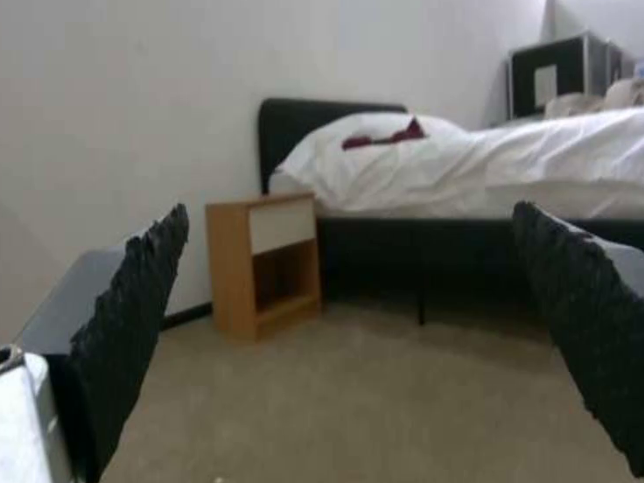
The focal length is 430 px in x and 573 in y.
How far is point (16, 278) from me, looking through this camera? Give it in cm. Approximately 162.7 cm.
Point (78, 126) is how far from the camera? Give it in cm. It's 177.1 cm away.
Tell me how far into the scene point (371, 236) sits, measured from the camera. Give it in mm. About 1866 mm.
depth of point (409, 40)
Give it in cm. Roughly 337.0 cm from the viewpoint.
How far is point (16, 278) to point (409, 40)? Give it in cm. Around 287.2 cm, point to point.
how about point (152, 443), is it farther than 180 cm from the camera no
